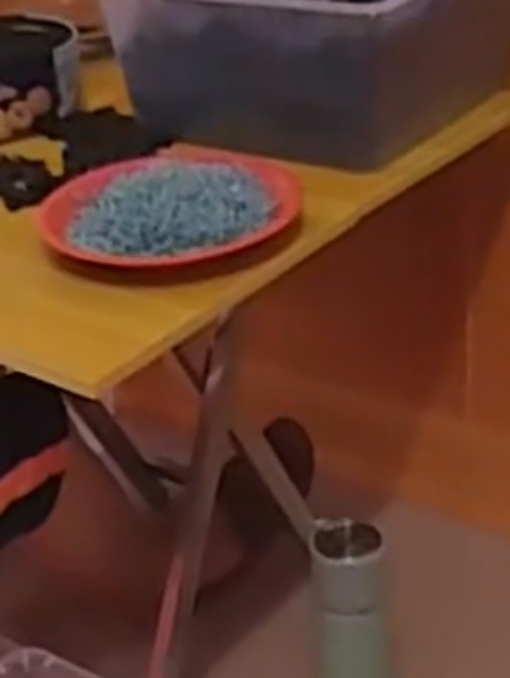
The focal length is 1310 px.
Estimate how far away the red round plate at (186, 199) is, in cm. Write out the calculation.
Edge pixels: (45, 244), (294, 174)
Physical span ≈ 19.6 cm
Span in the image = √((294 - 45)² + (244 - 174)²) = 259 px
Distance = focal length · physical span / span in the image = 1310 · 19.6 / 259 = 99.1 cm
